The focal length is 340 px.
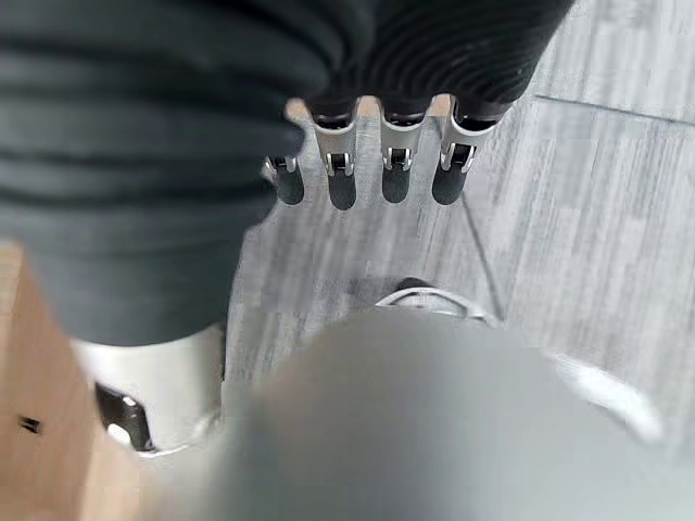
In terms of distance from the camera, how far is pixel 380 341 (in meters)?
0.098

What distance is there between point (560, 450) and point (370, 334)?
5.3cm

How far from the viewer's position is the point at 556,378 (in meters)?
0.081

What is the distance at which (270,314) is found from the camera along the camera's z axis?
25.61 inches

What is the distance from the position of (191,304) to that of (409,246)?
0.578 meters

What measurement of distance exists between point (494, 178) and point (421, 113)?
0.512 meters

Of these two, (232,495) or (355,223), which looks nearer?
(232,495)

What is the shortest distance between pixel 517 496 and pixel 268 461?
5.8 centimetres

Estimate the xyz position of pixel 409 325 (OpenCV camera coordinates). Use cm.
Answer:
(2.3, 1.4, 9.9)

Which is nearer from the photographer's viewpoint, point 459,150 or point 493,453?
point 493,453

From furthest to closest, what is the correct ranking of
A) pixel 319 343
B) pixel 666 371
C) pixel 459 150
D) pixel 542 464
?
pixel 666 371 > pixel 459 150 > pixel 319 343 > pixel 542 464

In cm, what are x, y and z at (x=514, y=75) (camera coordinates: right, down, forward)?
(4.5, -5.0, 8.5)

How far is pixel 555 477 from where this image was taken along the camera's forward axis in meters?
0.070

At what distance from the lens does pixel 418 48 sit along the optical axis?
69mm

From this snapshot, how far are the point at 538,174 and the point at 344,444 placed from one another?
2.132ft

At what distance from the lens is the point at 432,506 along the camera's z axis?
0.221 ft

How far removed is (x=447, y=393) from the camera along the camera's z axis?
0.268 feet

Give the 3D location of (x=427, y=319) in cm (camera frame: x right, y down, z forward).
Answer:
(2.8, 1.2, 10.0)

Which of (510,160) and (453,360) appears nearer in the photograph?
(453,360)

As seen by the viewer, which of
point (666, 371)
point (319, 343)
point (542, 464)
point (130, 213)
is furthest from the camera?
point (666, 371)

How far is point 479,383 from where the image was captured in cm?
8.2

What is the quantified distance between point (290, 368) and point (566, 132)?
2.269ft

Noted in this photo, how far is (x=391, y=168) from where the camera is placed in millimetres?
205
